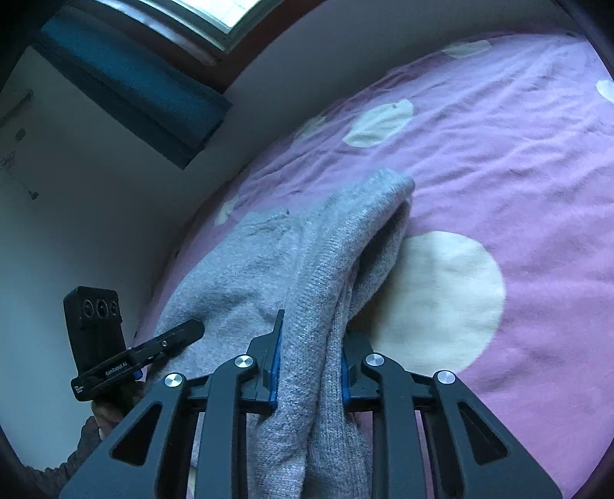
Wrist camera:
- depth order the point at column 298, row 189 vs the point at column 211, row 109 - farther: The point at column 211, row 109
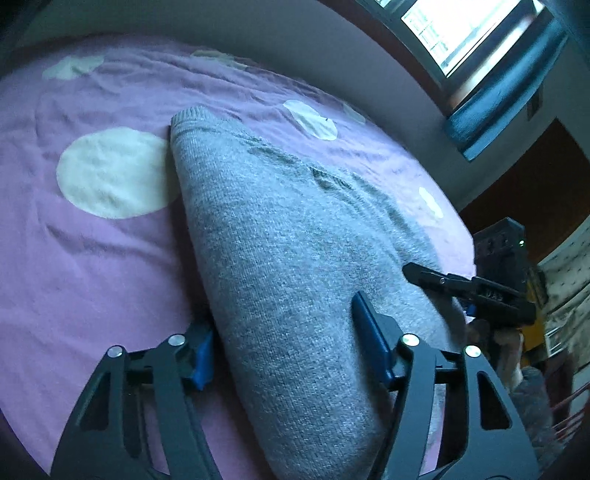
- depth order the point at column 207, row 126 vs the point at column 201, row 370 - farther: The point at column 207, row 126
